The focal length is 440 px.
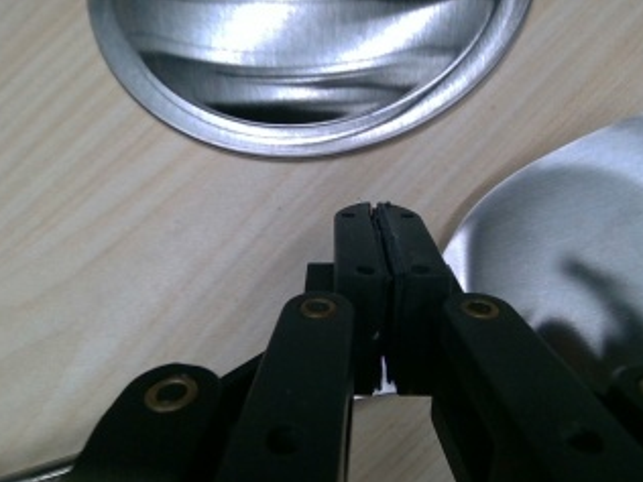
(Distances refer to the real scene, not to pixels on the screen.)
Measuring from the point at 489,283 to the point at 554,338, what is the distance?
1.9 centimetres

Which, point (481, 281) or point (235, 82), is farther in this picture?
point (235, 82)

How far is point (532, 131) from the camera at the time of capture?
12.5 centimetres

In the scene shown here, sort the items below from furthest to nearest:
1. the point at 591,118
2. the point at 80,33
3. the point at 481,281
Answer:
1. the point at 80,33
2. the point at 591,118
3. the point at 481,281

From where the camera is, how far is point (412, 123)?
12.8 cm

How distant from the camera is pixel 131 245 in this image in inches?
5.26

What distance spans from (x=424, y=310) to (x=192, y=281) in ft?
0.243

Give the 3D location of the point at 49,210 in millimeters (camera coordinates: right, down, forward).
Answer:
(-83, -9, 139)

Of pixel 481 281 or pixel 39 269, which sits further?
pixel 39 269

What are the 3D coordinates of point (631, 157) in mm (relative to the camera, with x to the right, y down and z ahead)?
(72, -19, 99)

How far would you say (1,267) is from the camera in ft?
0.451

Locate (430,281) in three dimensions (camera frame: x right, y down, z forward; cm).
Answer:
(2.0, 0.7, 7.9)

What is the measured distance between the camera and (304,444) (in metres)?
0.049

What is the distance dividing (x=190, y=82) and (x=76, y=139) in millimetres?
41

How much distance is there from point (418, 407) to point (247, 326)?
0.051 metres

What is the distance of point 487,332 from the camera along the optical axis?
0.067 metres

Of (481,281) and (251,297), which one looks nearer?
(481,281)

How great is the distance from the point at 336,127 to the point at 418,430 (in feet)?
0.284

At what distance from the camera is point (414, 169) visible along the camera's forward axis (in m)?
0.127

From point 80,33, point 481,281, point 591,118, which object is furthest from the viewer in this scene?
point 80,33

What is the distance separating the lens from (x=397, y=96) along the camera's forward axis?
0.129 m

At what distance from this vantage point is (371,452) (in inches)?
4.46
